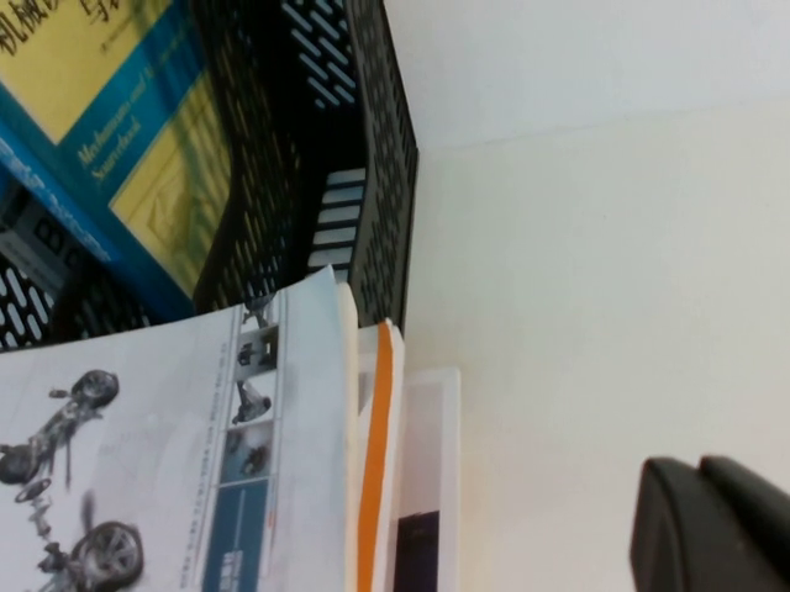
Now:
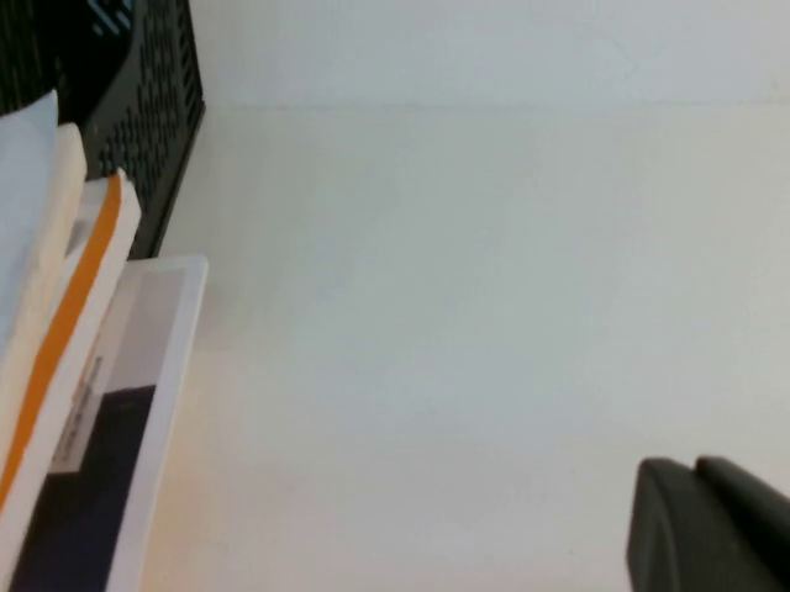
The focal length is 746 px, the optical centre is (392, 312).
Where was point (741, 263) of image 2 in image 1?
out of view
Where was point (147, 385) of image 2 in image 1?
[432, 511]
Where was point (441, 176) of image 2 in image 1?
[663, 213]
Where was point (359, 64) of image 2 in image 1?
[566, 92]
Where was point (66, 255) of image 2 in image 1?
[359, 413]
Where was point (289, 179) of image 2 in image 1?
[509, 232]
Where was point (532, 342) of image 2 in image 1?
[780, 417]
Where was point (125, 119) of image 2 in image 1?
[371, 235]
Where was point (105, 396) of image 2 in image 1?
[400, 522]
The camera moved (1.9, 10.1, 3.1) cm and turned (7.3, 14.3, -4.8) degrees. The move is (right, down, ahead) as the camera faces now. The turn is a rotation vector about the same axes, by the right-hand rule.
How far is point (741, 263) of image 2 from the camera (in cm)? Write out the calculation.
Match in image 1: out of view, so can't triangulate
Depth by eye ≈ 42.6 cm
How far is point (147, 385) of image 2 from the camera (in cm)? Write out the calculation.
Match in image 1: (432, 511)
Lens distortion: small
With the camera's turn undone = (432, 511) rotated by (-7.3, -14.3, 4.8) degrees = (219, 618)
Disparity in y = 618 − 385 = 233 px
Pixels from centre = 618 − 312 = 306 px
Depth = (focal length × move down − pixels from centre × move ahead) ÷ disparity = (746 × 10.1 − 306 × 3.1) ÷ 233 = (7534.6 − 948.6) ÷ 233 = 6586 ÷ 233 = 28.3 cm
